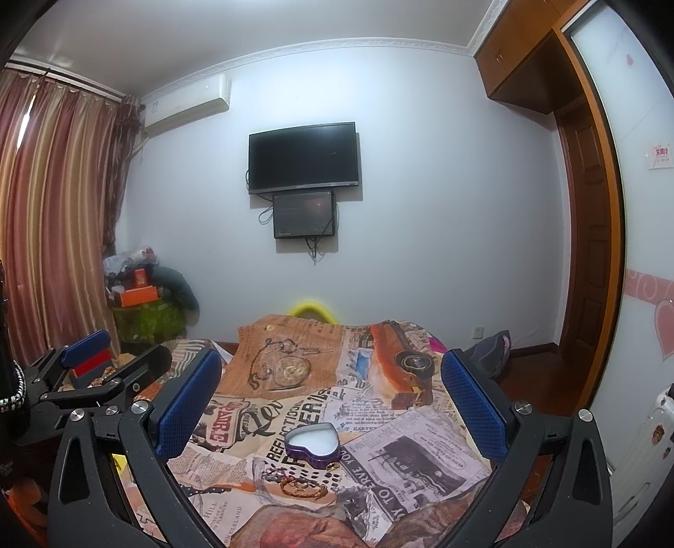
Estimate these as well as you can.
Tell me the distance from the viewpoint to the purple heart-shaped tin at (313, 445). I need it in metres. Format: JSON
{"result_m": 0.39}
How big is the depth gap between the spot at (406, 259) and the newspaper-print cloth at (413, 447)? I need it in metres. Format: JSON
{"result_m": 1.24}
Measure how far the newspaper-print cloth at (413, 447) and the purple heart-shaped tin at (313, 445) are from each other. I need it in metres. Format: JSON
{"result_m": 0.18}
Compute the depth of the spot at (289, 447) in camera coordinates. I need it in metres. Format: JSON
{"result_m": 0.38}
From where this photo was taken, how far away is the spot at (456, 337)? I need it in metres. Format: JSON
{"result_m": 1.67}
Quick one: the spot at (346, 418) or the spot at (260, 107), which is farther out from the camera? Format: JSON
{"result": "spot at (260, 107)"}
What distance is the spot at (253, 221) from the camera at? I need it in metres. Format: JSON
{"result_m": 1.69}
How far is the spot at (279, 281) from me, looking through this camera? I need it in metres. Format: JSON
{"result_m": 1.73}
